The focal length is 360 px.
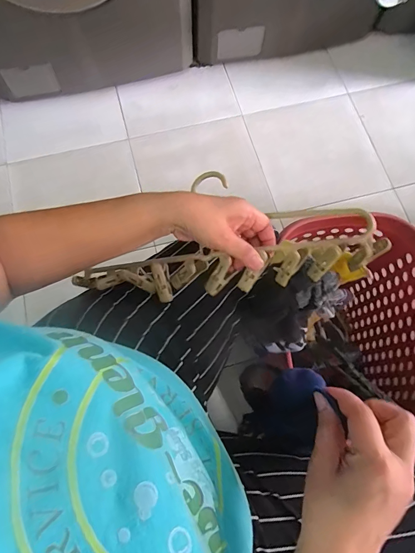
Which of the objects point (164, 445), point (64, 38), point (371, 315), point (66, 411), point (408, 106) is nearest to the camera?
point (66, 411)

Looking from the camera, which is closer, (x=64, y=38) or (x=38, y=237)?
(x=38, y=237)

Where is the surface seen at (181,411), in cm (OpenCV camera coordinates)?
(-2.3, 11.9, 31.9)

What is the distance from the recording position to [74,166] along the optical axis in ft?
3.860

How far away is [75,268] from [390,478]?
1.189ft

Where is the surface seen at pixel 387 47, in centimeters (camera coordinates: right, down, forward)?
(65.0, -82.8, 130.0)

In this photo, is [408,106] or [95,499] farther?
[408,106]

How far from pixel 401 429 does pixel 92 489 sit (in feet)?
0.728

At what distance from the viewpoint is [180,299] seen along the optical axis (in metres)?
0.492

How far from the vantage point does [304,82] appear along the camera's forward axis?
125.4cm

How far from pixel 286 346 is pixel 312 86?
3.483ft

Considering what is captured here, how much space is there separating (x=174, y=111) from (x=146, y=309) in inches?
37.74

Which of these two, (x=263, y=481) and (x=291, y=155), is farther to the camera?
(x=291, y=155)

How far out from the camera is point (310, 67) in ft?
4.171

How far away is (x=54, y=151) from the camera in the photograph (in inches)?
45.86

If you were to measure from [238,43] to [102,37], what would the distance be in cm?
44.2

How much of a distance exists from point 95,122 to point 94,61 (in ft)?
0.584

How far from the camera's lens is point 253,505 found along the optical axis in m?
0.420

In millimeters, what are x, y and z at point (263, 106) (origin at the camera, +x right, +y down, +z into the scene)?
(193, -582, 1233)

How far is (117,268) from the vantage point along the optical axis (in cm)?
51.0

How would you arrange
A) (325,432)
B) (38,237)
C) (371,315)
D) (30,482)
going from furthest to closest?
(371,315)
(38,237)
(325,432)
(30,482)

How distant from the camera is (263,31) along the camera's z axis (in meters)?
1.175

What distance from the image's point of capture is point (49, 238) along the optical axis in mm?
387
